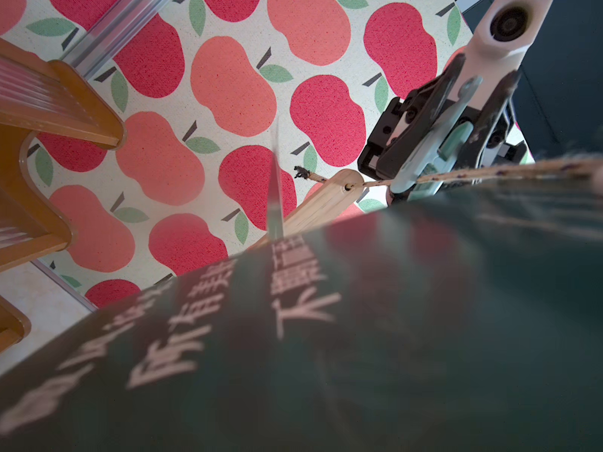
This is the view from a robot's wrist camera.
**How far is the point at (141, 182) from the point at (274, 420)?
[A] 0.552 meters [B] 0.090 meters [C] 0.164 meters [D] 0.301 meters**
[A]

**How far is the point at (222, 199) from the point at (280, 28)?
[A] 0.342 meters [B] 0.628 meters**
[A]

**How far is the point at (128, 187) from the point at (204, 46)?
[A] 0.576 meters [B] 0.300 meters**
[B]

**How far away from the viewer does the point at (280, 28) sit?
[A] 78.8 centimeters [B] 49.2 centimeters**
[B]

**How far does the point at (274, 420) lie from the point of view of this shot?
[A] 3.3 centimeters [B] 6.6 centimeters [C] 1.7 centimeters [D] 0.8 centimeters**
[B]

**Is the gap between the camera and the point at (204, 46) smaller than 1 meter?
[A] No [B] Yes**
[B]

